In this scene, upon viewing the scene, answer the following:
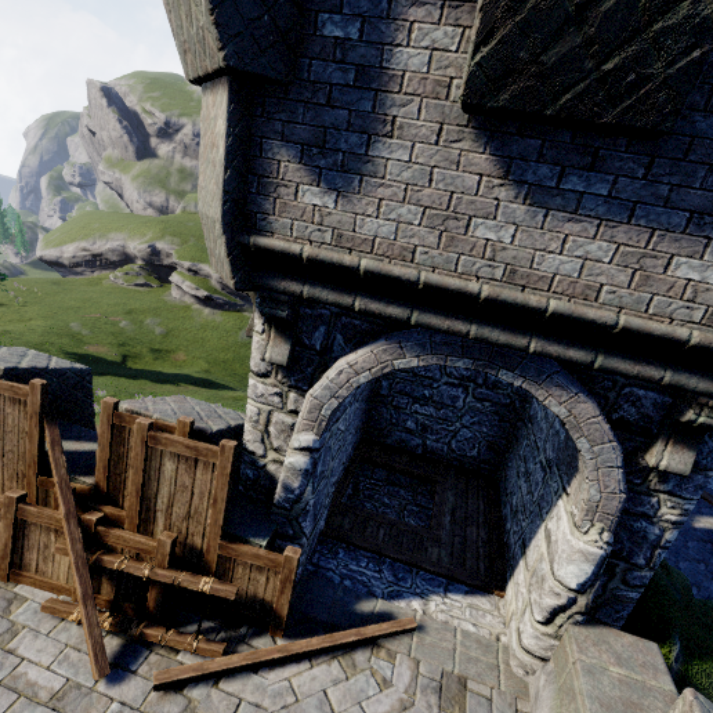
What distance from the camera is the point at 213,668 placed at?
177 inches

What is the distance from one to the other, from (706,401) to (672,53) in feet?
8.47

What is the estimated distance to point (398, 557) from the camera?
655 cm

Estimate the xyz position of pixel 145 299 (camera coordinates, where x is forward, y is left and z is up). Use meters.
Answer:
(53.92, 25.85, 6.89)

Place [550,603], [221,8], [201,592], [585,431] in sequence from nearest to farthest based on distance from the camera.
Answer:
[221,8]
[585,431]
[550,603]
[201,592]

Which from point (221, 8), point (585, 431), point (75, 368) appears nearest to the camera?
point (221, 8)

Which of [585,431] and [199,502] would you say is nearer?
[585,431]

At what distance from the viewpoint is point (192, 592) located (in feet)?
17.0

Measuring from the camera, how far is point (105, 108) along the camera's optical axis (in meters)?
76.3

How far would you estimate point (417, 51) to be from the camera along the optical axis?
3.38 metres

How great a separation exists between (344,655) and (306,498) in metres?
1.89

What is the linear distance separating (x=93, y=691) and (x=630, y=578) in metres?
5.71

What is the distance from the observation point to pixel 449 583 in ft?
20.9

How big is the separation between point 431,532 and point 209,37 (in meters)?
6.95

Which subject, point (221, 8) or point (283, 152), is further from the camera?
point (283, 152)

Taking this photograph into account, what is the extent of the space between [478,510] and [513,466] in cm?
103

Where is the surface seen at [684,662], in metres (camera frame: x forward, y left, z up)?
(5.22, -3.93, -3.68)

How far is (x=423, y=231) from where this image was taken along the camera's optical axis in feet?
12.3

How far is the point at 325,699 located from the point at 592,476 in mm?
3613

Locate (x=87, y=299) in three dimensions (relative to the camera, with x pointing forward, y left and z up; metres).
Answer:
(50.37, 30.88, 6.46)

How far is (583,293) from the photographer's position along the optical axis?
3586mm

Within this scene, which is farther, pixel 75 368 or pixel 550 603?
pixel 75 368

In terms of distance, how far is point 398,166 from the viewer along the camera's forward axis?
143 inches
